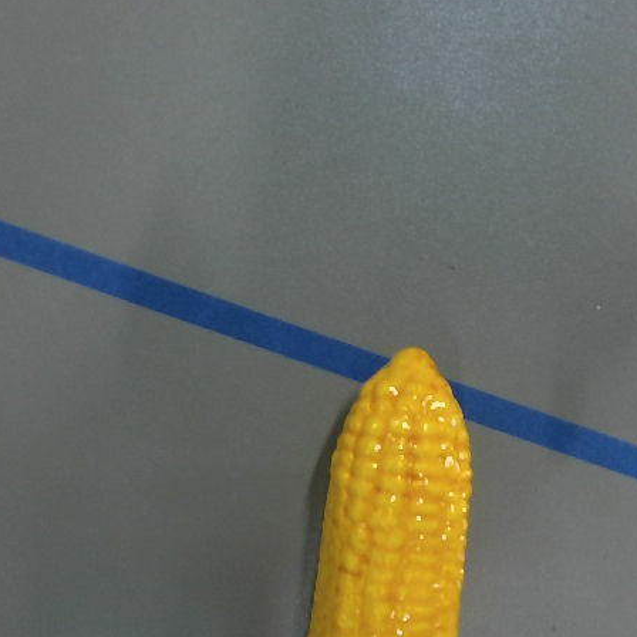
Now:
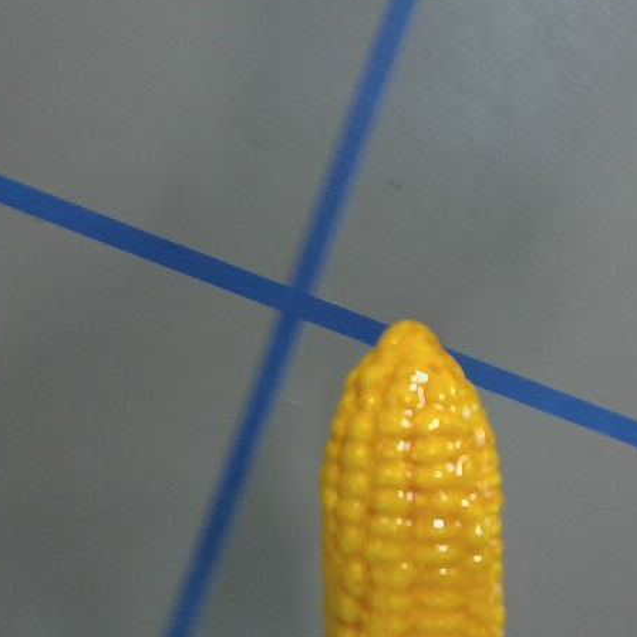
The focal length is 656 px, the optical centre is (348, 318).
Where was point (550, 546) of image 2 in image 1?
[208, 505]
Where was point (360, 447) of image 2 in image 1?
moved
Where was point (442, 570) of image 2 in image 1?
moved
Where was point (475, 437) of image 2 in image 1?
moved
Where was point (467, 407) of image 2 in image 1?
moved
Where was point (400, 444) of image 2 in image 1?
moved
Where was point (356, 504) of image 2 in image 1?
moved
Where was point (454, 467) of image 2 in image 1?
moved
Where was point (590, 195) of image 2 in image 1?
[234, 26]
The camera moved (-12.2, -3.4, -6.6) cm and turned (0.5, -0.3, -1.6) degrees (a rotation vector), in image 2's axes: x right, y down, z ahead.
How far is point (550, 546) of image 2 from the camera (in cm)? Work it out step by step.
Match in image 1: (208, 505)
Lens distortion: small
Without the rotation = (208, 505) rotated by (-0.5, 0.3, 1.6) degrees = (206, 507)
Disparity in x = 206 - 550 = -344 px
Pixels from centre = 206 - 348 = -142 px
Depth = (focal length · move right - pixels from centre · move ahead) / disparity = (656 · (-12.2) - (-142) · (-6.6)) / (-344) = (-8003.2 - 937.2) / (-344) = -8940.4 / (-344) = 26.0 cm
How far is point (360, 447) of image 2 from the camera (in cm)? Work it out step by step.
Match in image 1: it moved, so can't triangulate
Depth by eye ≈ 13.2 cm
